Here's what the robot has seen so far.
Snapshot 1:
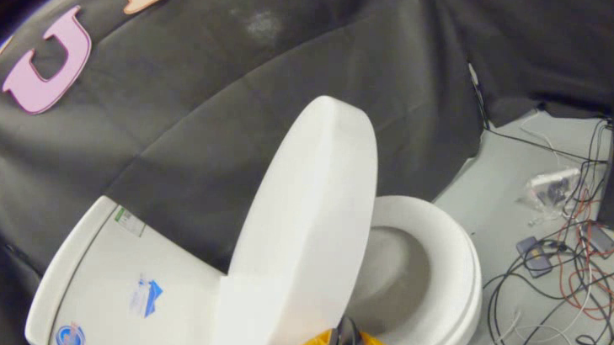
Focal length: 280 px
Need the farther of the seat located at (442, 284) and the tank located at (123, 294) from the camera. The tank
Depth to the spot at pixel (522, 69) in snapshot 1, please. 79.8 centimetres
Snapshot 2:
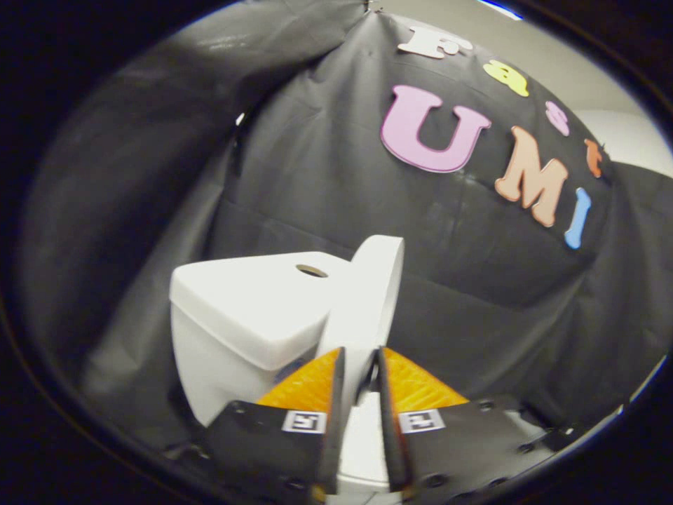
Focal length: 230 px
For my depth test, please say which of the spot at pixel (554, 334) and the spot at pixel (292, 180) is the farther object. The spot at pixel (554, 334)
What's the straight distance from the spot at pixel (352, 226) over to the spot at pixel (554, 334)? 121.8 centimetres
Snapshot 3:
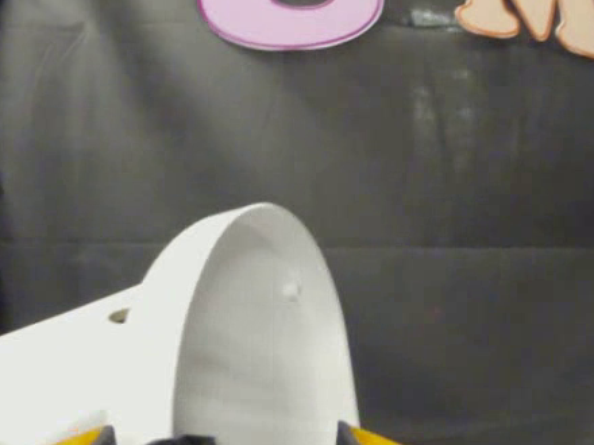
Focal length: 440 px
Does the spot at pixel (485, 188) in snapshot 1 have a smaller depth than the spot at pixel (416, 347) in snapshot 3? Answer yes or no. No
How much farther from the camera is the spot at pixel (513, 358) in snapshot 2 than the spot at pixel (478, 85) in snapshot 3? 9.2 centimetres
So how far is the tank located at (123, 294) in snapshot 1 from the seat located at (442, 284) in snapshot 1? 44.8 centimetres
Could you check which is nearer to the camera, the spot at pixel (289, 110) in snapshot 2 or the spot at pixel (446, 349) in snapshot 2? The spot at pixel (289, 110) in snapshot 2
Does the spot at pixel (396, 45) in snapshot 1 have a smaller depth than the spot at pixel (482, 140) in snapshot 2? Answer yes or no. No
